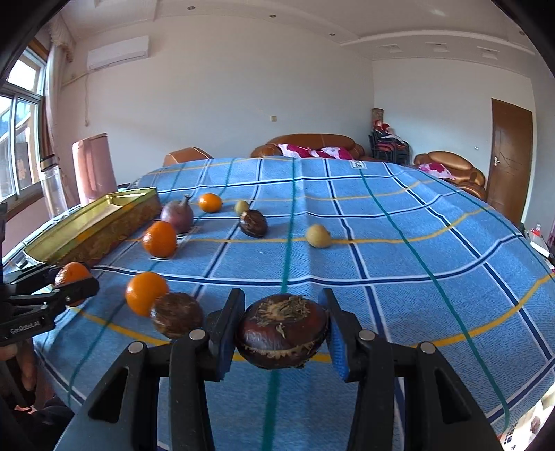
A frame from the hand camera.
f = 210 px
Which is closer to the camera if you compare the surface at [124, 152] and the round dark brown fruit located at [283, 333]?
The round dark brown fruit located at [283, 333].
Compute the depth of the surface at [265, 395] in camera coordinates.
9.8 centimetres.
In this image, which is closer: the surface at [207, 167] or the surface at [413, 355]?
The surface at [413, 355].
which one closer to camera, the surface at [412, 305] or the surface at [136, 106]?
The surface at [412, 305].
